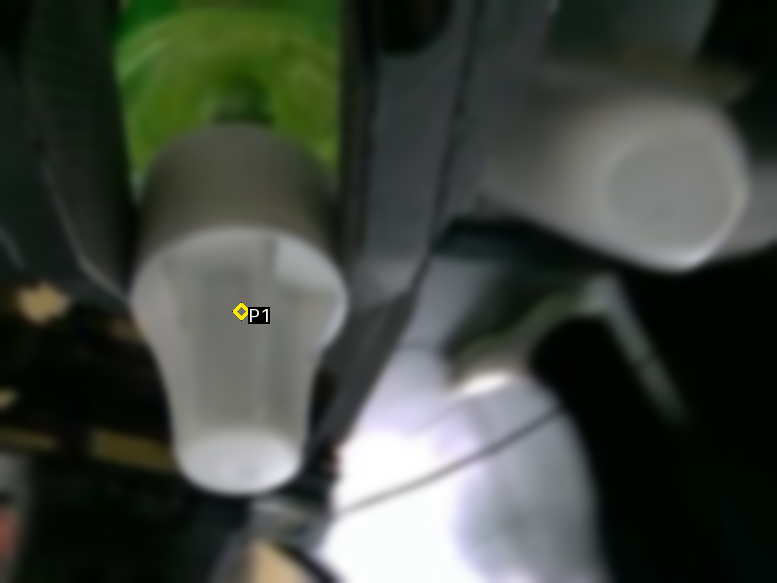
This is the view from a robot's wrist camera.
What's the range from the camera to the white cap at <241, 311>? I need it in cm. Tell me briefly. Maybe 8.5 centimetres.
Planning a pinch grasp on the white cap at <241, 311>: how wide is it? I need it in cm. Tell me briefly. Approximately 2.6 centimetres.
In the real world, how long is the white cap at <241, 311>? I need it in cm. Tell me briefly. around 4.6 centimetres
